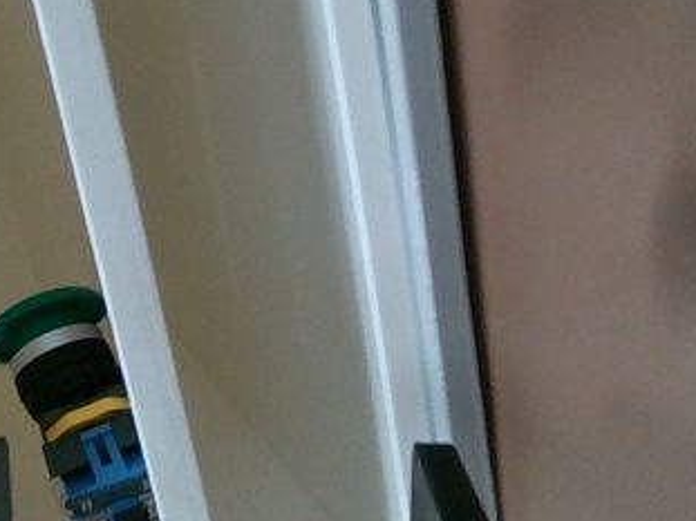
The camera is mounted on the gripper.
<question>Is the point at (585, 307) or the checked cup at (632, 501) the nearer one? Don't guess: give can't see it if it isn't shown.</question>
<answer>can't see it</answer>
<question>Point to a button, then give the depth in mm. Don't guess: give can't see it if it isn't shown.</question>
<answer>(72, 423), 236 mm</answer>
<question>distance from camera to the point at (497, 343)? Give it in mm. Roughly is fine.</question>
<answer>237</answer>
<question>Along the viewing direction, how far away is the point at (77, 54)? Give it in mm. Roughly is fine.</question>
<answer>175</answer>
